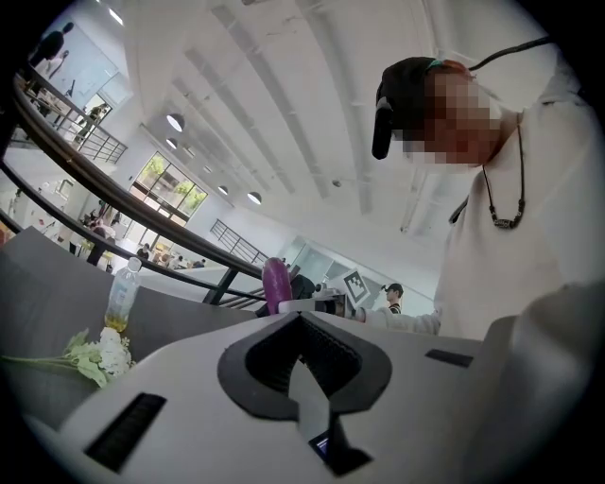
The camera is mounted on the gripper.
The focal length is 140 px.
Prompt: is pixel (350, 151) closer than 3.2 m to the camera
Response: Yes.

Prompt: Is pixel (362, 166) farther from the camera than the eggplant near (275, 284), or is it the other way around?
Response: pixel (362, 166)

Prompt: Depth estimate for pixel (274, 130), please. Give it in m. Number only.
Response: 3.03

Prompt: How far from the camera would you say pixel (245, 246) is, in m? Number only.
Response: 5.42

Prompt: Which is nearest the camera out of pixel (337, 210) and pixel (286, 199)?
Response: pixel (337, 210)

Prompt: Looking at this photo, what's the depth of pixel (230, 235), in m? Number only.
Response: 5.86

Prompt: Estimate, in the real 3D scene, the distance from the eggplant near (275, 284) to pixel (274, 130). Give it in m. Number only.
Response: 4.05

